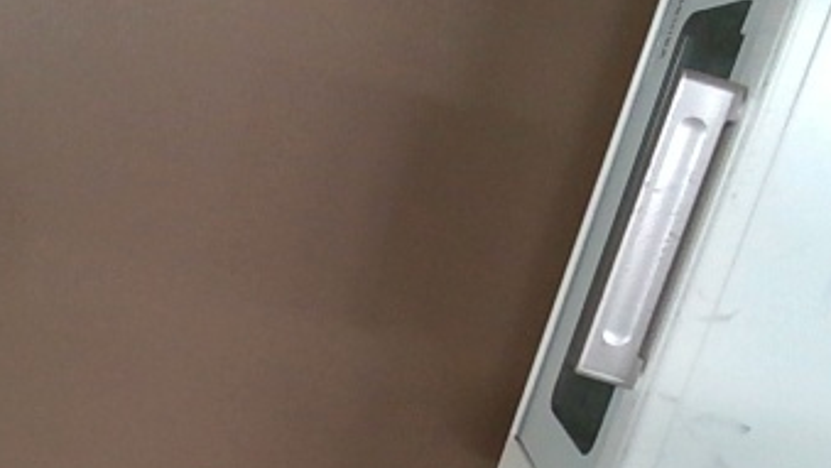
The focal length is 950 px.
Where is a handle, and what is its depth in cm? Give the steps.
Location: (707, 101)
Opposite edges: (599, 378), (715, 79)
Size in pixels = √((715 − 599)² + (378 − 79)²) = 321 px
Real size ≈ 13.2 cm
Distance = focal length × real size / size in pixels = 950 × 13.2 / 321 = 39.1 cm
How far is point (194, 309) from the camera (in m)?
0.60
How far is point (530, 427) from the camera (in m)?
0.55
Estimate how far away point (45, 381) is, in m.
0.61
